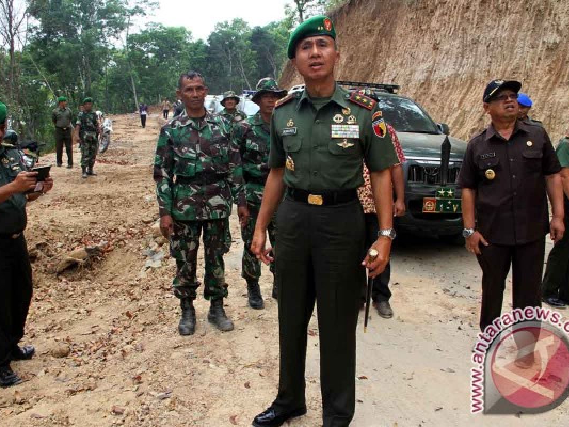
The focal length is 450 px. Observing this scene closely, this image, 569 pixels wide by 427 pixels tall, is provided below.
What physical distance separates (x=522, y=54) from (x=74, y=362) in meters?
11.4

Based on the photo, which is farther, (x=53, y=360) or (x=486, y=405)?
(x=53, y=360)

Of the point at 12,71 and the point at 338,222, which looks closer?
the point at 338,222

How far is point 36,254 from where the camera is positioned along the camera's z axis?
612cm

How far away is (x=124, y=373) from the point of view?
10.7 feet

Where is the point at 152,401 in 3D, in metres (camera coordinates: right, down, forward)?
(-0.85, 1.21, 2.85)

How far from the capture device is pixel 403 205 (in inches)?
147

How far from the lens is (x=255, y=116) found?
417 centimetres

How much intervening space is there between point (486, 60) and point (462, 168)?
10.0m

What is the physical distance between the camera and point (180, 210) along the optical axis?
3.51m

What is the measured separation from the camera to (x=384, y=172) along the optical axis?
2231mm

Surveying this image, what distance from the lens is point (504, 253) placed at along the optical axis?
123 inches

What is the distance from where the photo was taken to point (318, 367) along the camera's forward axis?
10.6 feet

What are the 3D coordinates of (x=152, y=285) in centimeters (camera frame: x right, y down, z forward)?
(-150, 82, 504)

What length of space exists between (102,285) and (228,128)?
298 cm

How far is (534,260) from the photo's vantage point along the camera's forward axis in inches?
120

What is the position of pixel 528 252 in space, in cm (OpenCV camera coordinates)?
(165, 26, 306)

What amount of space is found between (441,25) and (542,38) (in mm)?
3909

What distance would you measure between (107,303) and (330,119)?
3705mm

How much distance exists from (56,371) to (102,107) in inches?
1817

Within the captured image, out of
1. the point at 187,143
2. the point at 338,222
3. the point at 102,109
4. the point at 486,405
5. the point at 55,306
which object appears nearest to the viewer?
the point at 338,222

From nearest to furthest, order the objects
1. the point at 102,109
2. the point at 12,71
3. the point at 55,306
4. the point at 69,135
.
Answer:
the point at 55,306 < the point at 69,135 < the point at 12,71 < the point at 102,109

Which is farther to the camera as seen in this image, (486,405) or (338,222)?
(486,405)
